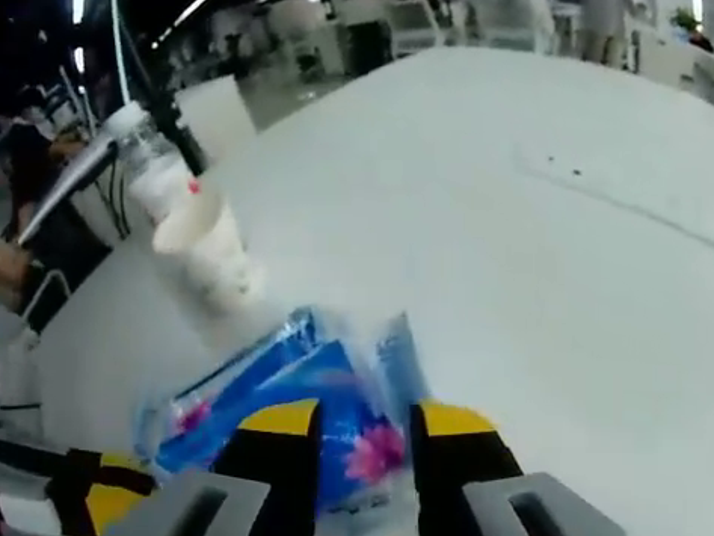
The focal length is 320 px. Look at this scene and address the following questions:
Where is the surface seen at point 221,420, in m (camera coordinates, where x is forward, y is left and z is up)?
(0.145, 0.072, -0.082)

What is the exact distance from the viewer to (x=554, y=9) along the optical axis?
151.5cm

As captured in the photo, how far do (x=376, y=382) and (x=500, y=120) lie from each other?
1.213 feet

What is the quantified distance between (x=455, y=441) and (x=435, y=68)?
0.727 m

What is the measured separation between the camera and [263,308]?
243 mm

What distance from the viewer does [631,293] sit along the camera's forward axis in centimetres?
16.3

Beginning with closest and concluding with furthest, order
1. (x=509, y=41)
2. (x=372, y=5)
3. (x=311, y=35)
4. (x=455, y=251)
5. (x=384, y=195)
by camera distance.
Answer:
(x=455, y=251)
(x=384, y=195)
(x=509, y=41)
(x=372, y=5)
(x=311, y=35)

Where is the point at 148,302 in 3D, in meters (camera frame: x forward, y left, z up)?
(0.285, 0.219, -0.040)

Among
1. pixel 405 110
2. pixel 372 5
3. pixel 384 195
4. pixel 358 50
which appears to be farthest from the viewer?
pixel 358 50

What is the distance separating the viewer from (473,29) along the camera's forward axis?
2.081 m

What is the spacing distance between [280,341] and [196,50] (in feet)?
15.394

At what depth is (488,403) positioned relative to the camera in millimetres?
154

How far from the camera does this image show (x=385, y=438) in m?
0.139

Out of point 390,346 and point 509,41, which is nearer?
point 390,346

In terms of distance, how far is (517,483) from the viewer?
0.058m

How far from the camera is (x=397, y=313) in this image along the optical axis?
8.32 inches

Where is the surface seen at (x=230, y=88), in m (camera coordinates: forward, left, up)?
(1.475, 0.712, 0.990)

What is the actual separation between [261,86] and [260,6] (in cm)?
119.9

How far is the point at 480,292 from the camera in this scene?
8.03 inches

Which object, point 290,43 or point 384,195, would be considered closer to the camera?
point 384,195

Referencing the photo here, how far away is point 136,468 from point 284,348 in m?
0.126

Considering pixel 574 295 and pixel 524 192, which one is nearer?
pixel 574 295

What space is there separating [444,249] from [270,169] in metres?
0.281
